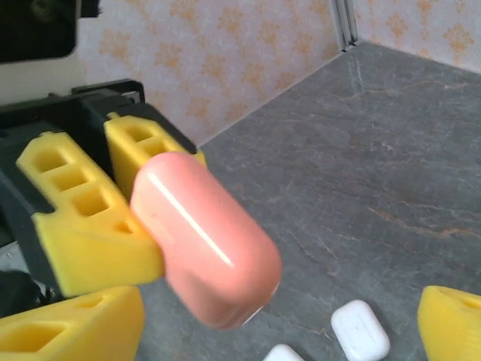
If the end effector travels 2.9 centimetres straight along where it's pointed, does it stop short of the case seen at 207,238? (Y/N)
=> N
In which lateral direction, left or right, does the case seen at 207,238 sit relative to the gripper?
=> Left, no doubt.
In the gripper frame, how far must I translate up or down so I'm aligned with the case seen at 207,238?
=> 1.3 centimetres up.
